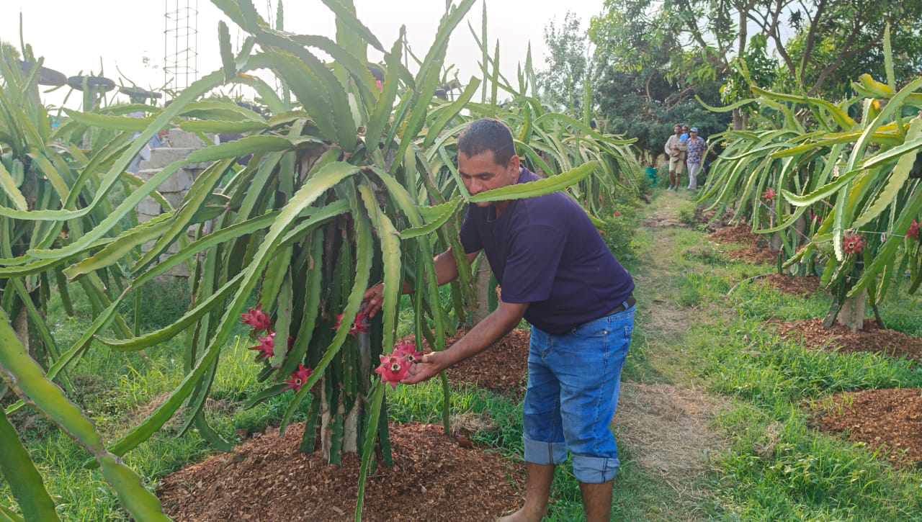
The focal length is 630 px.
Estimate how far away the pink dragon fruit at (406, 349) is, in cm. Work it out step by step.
Edges: (396, 344), (421, 355)
True size ≈ 7.3 cm
Size in the image = √((421 - 396)² + (355 - 344)²) = 27 px
Distance = focal length · true size / size in the image = 630 · 7.3 / 27 = 170.3 cm
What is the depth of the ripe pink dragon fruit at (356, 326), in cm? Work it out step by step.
Edges: (334, 325), (369, 322)
True size ≈ 10.3 cm
Size in the image = √((369 - 334)² + (325 - 322)²) = 35 px
Distance = focal length · true size / size in the image = 630 · 10.3 / 35 = 185.4 cm
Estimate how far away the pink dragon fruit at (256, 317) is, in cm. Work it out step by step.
Edges: (241, 319), (271, 319)
True size ≈ 8.1 cm
Size in the image = 271 - 241 = 30 px
Distance = focal length · true size / size in the image = 630 · 8.1 / 30 = 170.1 cm
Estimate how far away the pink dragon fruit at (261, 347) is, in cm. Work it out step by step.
Edges: (267, 333), (267, 358)
True size ≈ 7.1 cm
Size in the image = 358 - 333 = 25 px
Distance = focal length · true size / size in the image = 630 · 7.1 / 25 = 178.9 cm
